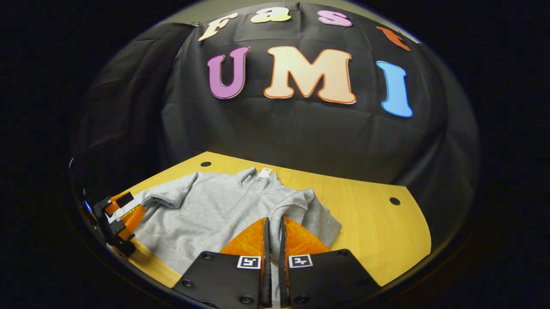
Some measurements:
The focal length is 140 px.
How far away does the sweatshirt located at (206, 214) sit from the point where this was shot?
About 32.0 centimetres
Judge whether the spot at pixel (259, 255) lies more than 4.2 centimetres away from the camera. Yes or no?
Yes
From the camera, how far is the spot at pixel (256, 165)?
About 68.7 centimetres
